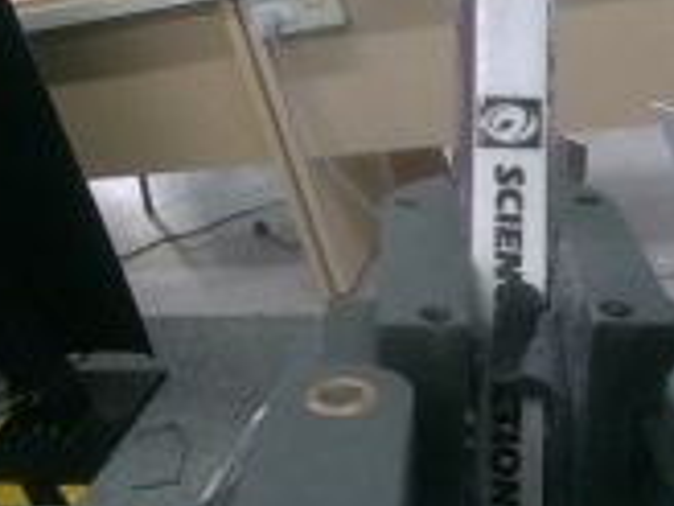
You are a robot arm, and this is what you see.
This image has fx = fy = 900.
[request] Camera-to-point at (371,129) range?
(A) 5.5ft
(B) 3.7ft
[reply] A
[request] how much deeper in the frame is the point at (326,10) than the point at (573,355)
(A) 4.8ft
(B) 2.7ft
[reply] A
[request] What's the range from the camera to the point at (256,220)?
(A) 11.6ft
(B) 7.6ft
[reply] B
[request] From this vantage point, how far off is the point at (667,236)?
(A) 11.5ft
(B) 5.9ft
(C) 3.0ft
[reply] B
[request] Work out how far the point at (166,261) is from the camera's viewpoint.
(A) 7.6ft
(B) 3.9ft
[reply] A
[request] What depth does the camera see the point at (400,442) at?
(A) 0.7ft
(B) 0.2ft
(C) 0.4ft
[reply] B
